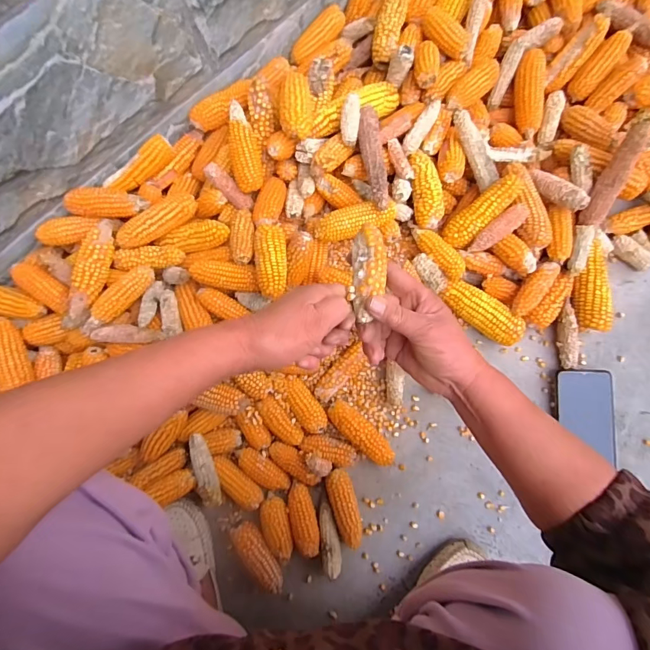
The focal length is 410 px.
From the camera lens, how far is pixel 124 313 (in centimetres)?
58.9

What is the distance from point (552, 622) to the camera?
0.718 ft

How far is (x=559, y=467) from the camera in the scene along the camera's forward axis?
1.094 ft

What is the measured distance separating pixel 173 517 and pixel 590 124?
0.827m

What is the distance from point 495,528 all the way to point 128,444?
1.736 ft

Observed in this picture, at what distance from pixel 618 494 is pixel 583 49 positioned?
633 millimetres

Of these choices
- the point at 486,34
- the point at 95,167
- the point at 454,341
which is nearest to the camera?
the point at 454,341

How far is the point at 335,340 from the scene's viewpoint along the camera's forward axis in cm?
36.6

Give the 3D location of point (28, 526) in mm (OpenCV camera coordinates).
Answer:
(-174, 118, 238)

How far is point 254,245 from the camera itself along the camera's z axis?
0.573 meters

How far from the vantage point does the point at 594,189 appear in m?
0.581

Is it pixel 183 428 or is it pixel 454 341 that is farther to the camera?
pixel 183 428

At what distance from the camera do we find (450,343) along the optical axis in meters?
0.357

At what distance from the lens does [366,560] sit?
585 mm

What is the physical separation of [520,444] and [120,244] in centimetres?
56.4

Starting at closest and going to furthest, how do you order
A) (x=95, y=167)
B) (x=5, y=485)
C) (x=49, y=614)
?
(x=5, y=485), (x=49, y=614), (x=95, y=167)

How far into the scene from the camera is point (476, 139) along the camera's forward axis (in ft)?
1.931

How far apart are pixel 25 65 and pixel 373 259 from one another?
0.423 meters

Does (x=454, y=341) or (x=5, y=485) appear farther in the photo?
(x=454, y=341)

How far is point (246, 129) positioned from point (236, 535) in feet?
1.854

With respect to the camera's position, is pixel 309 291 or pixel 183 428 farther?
pixel 183 428

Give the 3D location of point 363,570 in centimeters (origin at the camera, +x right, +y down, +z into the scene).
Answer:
(5.5, 35.3, 58.5)

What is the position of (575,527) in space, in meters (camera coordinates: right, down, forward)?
(0.197, 0.160, 0.320)
